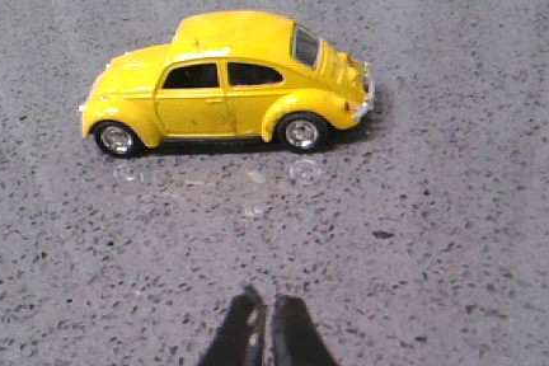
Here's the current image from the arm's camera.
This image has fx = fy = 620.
What would a ruler say the yellow beetle is, lengthwise? 10cm
is the yellow beetle thinner than 3cm across
Reply YES or NO. NO
